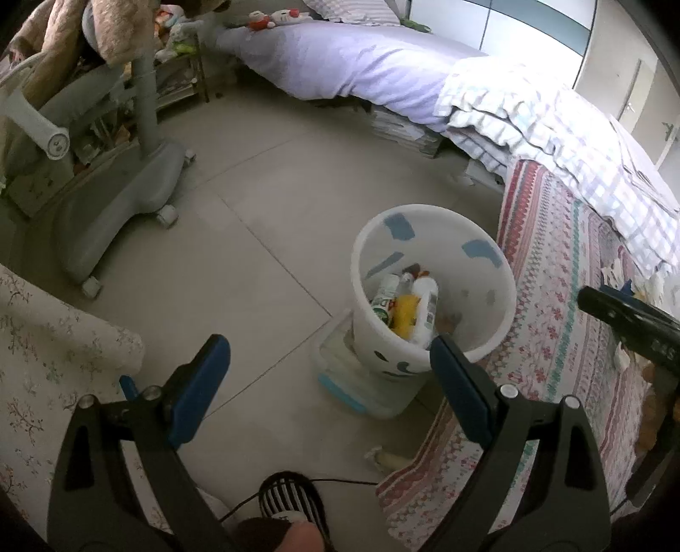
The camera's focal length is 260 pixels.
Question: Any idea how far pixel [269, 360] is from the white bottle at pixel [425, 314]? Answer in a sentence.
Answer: The distance of pixel [269, 360] from the white bottle at pixel [425, 314] is about 12.3 inches.

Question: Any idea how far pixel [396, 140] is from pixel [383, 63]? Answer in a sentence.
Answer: The distance of pixel [396, 140] from pixel [383, 63] is about 13.9 inches.

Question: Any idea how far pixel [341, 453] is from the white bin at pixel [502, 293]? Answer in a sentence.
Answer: The distance of pixel [341, 453] from the white bin at pixel [502, 293] is about 14.8 inches.

